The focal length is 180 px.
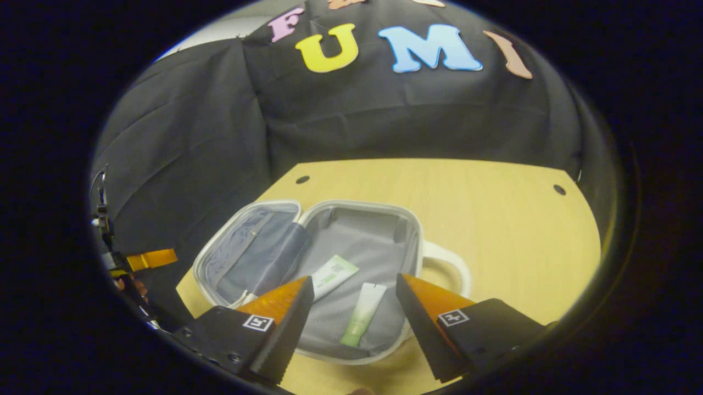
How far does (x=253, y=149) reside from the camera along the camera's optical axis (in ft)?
3.003

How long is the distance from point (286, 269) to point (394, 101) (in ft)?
2.375

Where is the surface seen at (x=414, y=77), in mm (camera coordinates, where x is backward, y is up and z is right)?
(-480, 550, 243)

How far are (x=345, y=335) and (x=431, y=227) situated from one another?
0.265m

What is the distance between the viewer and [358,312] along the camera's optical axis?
0.197 m

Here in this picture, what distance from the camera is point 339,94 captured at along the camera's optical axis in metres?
0.634

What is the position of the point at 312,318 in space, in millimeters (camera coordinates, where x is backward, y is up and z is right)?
(-206, -199, -60)

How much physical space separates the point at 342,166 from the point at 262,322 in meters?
0.621

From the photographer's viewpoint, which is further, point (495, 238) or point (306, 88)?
point (306, 88)

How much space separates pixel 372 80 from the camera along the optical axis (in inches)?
21.70

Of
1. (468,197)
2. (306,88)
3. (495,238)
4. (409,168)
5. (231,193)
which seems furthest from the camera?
(231,193)

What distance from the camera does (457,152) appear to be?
612mm

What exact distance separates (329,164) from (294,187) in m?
0.188

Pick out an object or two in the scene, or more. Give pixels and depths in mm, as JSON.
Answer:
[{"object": "wooden table", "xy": [494, 219], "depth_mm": 279}, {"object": "white suitcase", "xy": [417, 242], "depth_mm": 233}]

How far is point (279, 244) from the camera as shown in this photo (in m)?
0.262

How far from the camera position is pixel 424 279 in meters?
0.235

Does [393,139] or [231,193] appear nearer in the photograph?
[393,139]

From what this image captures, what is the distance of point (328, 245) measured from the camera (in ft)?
1.041
